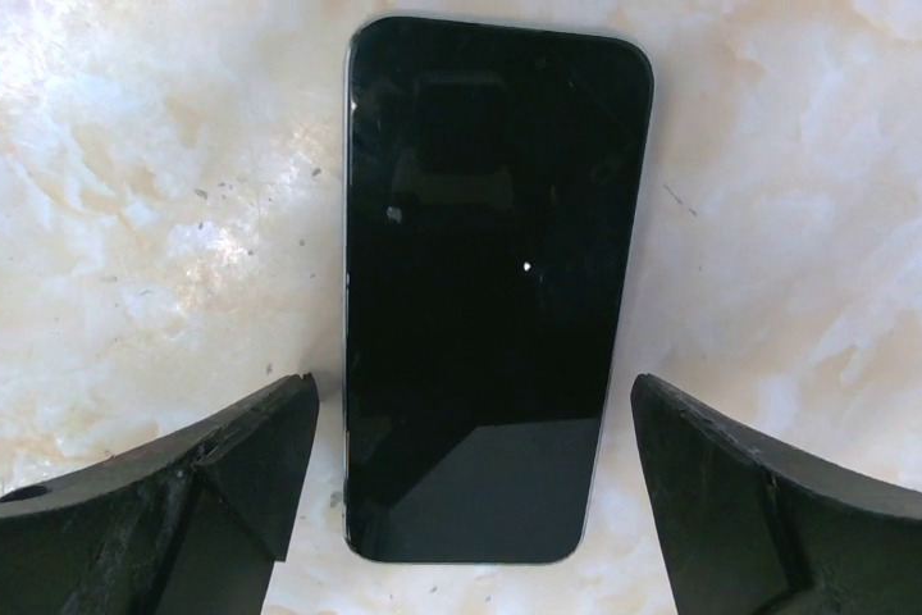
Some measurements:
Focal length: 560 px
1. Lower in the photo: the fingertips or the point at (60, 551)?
The point at (60, 551)
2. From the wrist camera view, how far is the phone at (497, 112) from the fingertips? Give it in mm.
Approx. 70mm
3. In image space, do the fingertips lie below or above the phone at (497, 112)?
Below
